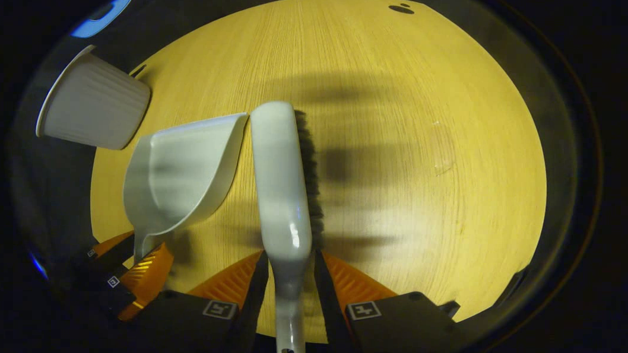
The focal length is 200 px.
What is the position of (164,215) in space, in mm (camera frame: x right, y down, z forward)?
(-184, 57, 177)

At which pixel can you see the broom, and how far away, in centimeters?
(282, 196), 12.7 centimeters

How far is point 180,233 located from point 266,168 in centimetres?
16.9

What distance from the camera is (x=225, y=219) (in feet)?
0.580

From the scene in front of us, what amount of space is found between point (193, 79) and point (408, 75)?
0.310 meters

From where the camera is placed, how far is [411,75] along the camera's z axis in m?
0.164

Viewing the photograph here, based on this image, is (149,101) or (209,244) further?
(149,101)

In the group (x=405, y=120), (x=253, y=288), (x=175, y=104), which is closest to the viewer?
(x=253, y=288)

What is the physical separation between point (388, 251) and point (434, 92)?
0.622ft

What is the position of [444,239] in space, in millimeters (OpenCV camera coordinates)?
(127, 66, 141)

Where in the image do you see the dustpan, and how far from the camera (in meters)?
(178, 178), 0.185 meters

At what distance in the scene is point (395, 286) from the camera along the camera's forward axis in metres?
0.143

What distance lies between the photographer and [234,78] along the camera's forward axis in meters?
0.204

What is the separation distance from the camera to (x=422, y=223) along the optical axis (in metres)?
0.148

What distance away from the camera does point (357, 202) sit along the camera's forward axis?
161mm

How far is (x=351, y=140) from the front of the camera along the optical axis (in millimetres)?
168

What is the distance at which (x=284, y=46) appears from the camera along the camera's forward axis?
0.199 metres

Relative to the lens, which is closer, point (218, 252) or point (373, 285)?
point (373, 285)

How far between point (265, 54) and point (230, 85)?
0.229ft
